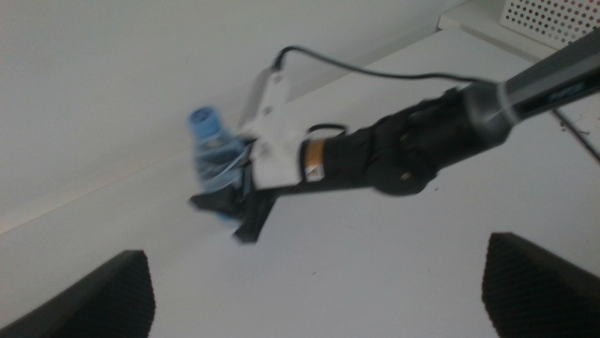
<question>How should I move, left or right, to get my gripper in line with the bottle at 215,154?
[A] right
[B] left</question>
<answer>B</answer>
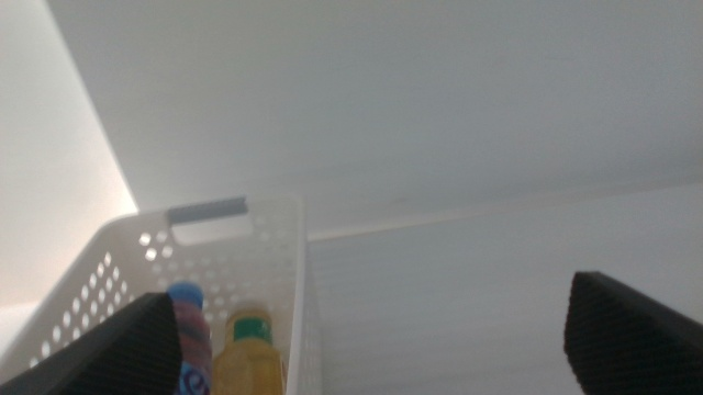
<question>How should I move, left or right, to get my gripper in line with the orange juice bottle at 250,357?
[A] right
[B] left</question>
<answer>B</answer>
